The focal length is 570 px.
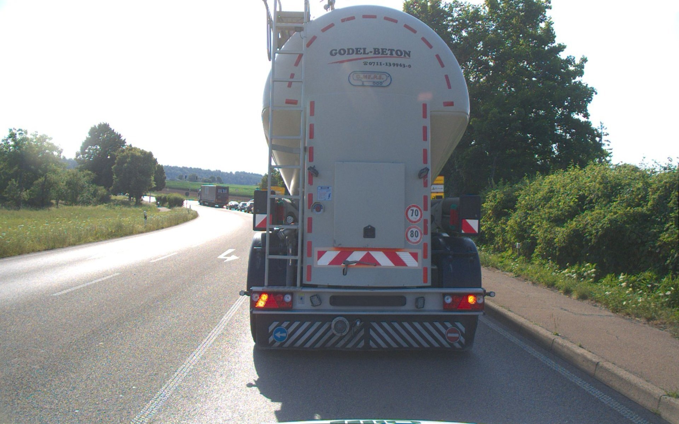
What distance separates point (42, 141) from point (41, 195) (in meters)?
14.0

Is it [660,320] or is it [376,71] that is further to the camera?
[660,320]

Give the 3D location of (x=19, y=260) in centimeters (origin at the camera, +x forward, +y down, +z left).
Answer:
(1527, 133, 871)

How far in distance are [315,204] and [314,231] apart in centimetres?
28

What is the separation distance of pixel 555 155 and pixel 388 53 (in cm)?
2525

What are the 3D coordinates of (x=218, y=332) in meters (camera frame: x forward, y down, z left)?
(7.12, 1.47, 1.58)

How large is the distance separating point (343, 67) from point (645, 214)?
21.8 ft

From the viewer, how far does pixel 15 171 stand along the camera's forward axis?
249 ft

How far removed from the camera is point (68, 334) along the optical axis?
6.80 meters

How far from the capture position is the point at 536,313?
8044 mm

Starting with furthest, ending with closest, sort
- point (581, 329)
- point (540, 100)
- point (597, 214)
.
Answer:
point (540, 100) → point (597, 214) → point (581, 329)

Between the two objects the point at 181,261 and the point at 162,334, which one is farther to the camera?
the point at 181,261

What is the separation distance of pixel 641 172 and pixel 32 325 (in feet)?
36.3

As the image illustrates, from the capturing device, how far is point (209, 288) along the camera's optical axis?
10.9m

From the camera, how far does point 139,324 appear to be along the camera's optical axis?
7.49 metres

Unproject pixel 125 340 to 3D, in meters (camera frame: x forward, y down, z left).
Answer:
(6.54, 1.44, 2.51)

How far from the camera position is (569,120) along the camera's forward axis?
26.3m

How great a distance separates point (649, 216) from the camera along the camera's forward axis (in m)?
9.97

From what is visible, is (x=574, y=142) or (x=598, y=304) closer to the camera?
(x=598, y=304)

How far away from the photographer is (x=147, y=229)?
32.2 m

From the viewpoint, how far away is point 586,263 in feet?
36.4

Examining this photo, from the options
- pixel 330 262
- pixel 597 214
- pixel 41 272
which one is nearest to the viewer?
pixel 330 262

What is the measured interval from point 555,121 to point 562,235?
18.4 meters
